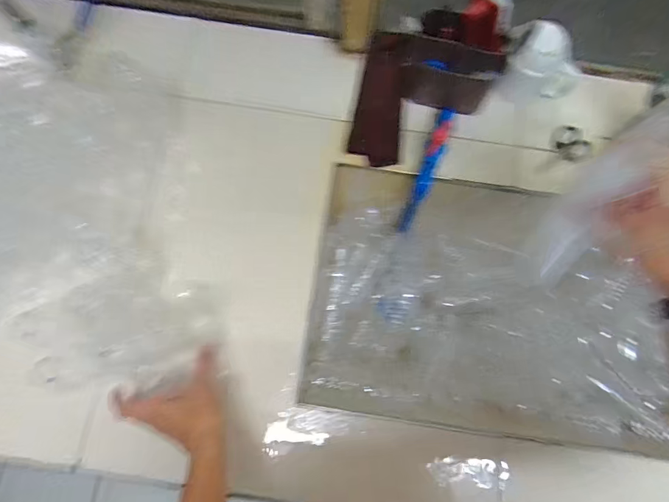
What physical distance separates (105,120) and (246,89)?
24.8 cm

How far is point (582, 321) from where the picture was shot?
0.779 m

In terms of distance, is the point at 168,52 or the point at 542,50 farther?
the point at 168,52

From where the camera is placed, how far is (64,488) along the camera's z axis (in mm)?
1313

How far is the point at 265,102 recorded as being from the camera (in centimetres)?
75.7

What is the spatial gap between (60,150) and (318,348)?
50.4 centimetres

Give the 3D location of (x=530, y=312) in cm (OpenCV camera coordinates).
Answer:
(37.7, 11.8, 76.8)

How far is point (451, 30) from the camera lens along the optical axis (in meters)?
0.619

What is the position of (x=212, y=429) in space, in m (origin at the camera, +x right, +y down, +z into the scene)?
(-0.144, 0.212, 0.489)

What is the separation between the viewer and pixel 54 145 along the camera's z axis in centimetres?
59.3

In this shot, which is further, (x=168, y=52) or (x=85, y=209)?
(x=168, y=52)

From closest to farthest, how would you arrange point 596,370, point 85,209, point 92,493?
1. point 85,209
2. point 596,370
3. point 92,493

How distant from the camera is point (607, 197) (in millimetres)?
395

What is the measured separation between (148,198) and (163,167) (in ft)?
0.194

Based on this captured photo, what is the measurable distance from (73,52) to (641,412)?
42.05 inches

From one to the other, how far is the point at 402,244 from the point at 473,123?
26.8 cm

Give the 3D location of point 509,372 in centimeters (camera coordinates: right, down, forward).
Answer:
(31.8, 22.1, 72.8)

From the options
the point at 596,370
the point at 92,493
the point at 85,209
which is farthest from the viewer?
the point at 92,493

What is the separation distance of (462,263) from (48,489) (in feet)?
4.733

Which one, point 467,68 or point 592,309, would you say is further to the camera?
point 592,309

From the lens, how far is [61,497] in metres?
1.308

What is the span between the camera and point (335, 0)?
0.700 m

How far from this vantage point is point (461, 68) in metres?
0.654
